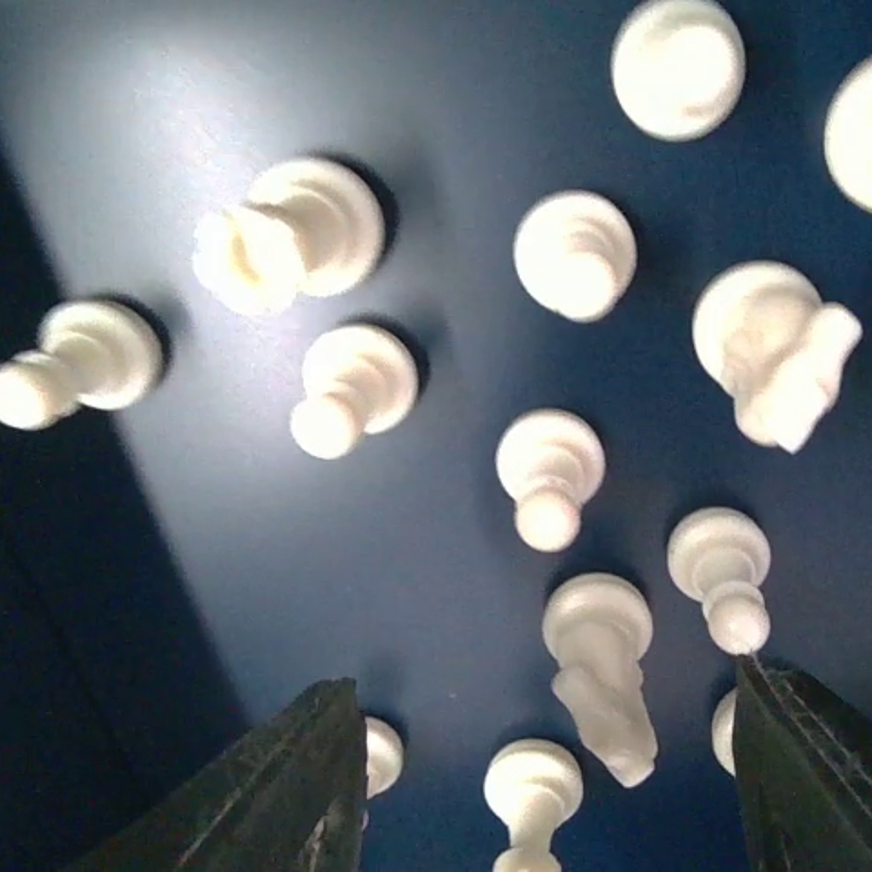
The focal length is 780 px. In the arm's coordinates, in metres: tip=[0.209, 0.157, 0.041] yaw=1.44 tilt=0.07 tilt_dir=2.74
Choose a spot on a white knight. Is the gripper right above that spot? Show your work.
White knight: pixel (604, 673)
Where the gripper would land: (564, 595)
Offset right in the image ~ 0.005 m
Offset up in the image ~ -0.005 m
Image right, in the arm's axes = (cos(yaw), sin(yaw)) = (cos(1.44), sin(1.44)) = (0.130, 0.991)
Image up, in the arm's axes = (-sin(yaw), cos(yaw)) = (-0.991, 0.130)
Move = offset right * image right + offset up * image up = 0.005 * (0.130, 0.991) + (-0.005) * (-0.991, 0.130) = (0.006, 0.004) m
New position = tip + move = (0.209, 0.157) + (0.006, 0.004) = (0.215, 0.161) m
Length of the move = sqrt(0.006**2 + 0.004**2) = 0.007 m
Lined up (within 0.02 m)? 0.007 < 0.02, so yes
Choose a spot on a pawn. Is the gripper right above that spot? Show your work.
Pawn: pixel (531, 800)
Where the gripper would land: (564, 595)
Offset right in the image ~ -0.007 m
Offset up in the image ~ -0.041 m
Image right, in the arm's axes = (cos(yaw), sin(yaw)) = (cos(1.44), sin(1.44)) = (0.130, 0.991)
Image up, in the arm's axes = (-sin(yaw), cos(yaw)) = (-0.991, 0.130)
Move = offset right * image right + offset up * image up = -0.007 * (0.130, 0.991) + (-0.041) * (-0.991, 0.130) = (0.040, -0.012) m
New position = tip + move = (0.209, 0.157) + (0.040, -0.012) = (0.249, 0.145) m
Length of the move = sqrt(0.040**2 + (-0.012)**2) = 0.042 m
Lined up (within 0.02 m)? 0.042 >= 0.02, so no
